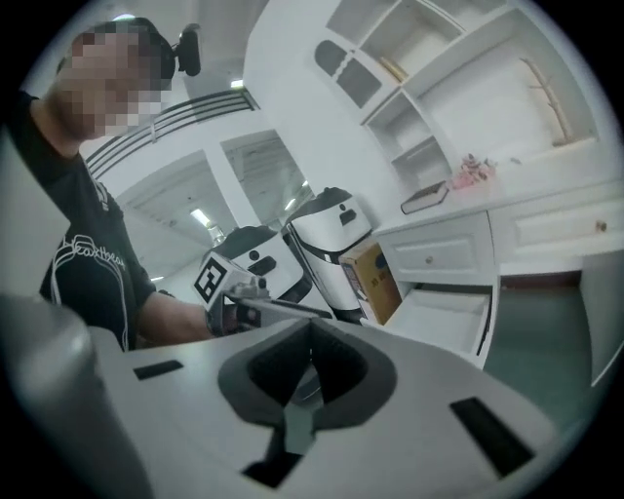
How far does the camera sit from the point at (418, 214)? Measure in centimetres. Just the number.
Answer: 43.7
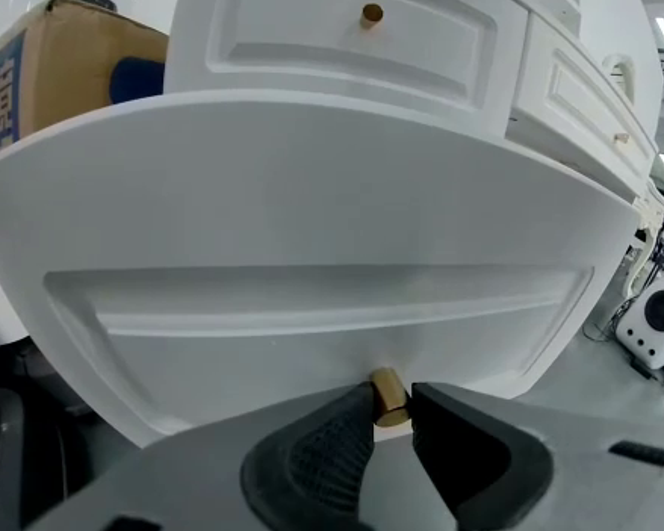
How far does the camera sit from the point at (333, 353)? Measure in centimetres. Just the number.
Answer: 10.4
